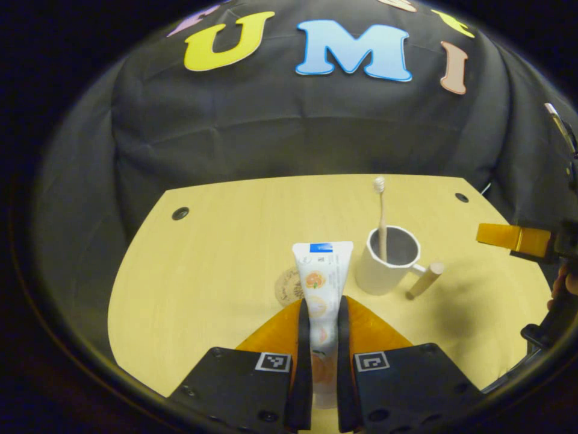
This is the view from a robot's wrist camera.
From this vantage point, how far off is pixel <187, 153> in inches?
25.0
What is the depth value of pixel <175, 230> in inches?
17.5
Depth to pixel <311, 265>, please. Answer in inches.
4.9
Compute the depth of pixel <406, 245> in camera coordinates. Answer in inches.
9.9
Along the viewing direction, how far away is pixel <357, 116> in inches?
22.0
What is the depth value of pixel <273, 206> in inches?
19.4
